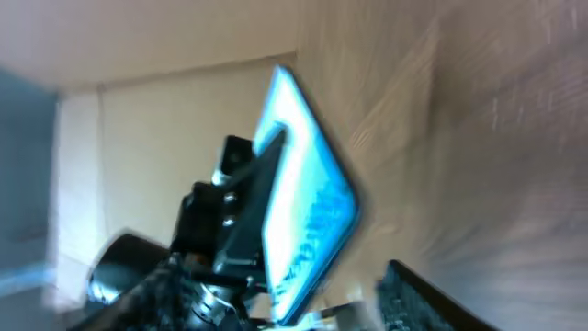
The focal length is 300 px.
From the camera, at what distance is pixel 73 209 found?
913 mm

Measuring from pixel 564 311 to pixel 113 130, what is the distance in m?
1.078

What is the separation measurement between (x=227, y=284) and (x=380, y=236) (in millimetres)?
382

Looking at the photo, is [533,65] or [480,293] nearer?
[533,65]

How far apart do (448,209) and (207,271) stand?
22.4 cm

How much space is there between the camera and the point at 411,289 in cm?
7.4

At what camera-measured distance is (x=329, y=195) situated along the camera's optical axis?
11.2 cm

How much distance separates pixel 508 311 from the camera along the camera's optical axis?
0.761 ft

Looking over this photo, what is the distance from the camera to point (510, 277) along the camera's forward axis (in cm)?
22.1

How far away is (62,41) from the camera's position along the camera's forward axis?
702 millimetres

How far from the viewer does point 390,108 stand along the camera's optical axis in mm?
349

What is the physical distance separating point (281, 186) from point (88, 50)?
2.722ft

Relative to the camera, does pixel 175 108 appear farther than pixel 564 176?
Yes

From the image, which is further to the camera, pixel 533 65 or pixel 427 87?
pixel 427 87

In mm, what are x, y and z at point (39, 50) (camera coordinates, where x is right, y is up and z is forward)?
(-615, 278, 722)

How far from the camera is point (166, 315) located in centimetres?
7.4

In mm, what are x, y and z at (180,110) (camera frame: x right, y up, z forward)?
(-354, 170, 949)
